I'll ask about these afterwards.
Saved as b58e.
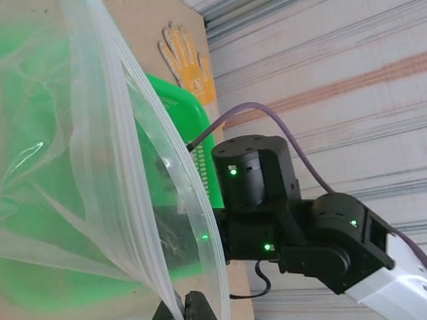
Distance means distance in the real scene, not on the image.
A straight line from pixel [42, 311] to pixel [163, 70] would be 47.7cm long.
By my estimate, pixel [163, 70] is 71.3cm from the camera.
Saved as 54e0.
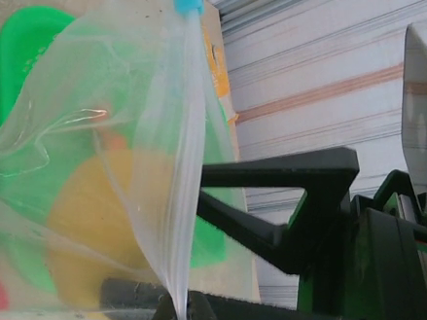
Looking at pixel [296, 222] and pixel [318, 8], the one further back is pixel [318, 8].
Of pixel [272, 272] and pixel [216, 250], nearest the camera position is pixel [216, 250].
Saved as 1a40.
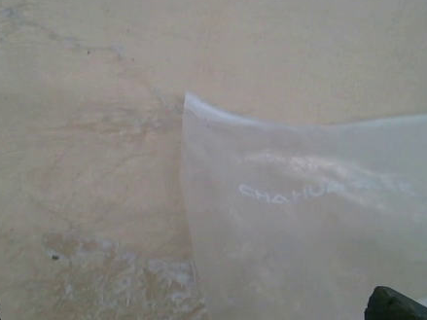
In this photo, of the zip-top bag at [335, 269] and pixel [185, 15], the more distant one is pixel [185, 15].
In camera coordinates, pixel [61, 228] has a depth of 17.4cm.
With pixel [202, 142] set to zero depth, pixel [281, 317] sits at -5.4cm.
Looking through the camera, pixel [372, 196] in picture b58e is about 77.3cm away.
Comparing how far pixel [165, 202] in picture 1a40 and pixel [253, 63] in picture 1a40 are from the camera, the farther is pixel [253, 63] in picture 1a40.
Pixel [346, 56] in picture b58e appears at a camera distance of 81.2cm.
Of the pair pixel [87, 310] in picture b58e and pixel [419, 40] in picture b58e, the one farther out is pixel [419, 40] in picture b58e.
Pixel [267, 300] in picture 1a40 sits 16.9cm from the camera.
